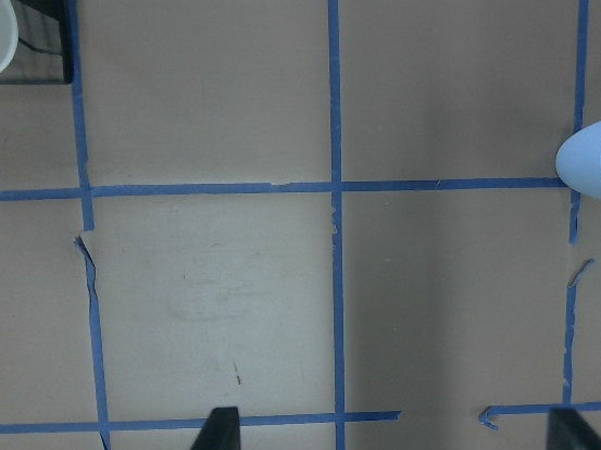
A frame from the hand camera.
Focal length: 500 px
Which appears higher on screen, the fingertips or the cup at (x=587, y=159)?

the cup at (x=587, y=159)

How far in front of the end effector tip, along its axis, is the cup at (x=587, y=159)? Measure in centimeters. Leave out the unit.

28.1

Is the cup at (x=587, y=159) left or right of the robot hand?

right

